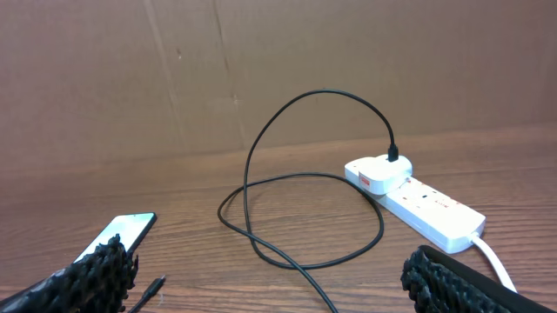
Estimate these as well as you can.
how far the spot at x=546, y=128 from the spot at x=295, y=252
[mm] 540
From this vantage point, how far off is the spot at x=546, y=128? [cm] 52.1
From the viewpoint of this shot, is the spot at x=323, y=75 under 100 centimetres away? Yep
